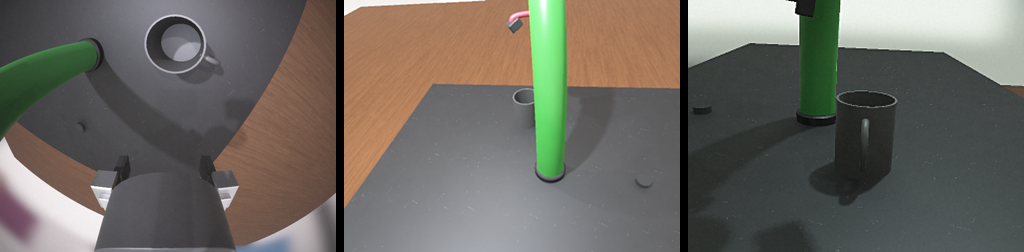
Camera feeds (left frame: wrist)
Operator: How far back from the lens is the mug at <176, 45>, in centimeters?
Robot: 27.9 cm.
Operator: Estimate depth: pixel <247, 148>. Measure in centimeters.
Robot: 138.8 cm.
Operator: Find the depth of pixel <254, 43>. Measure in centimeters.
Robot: 24.7 cm.
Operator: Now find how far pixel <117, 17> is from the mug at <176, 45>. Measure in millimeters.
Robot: 152 mm.
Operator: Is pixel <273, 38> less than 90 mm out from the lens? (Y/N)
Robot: N.
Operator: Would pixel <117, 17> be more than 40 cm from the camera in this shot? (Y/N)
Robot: N.
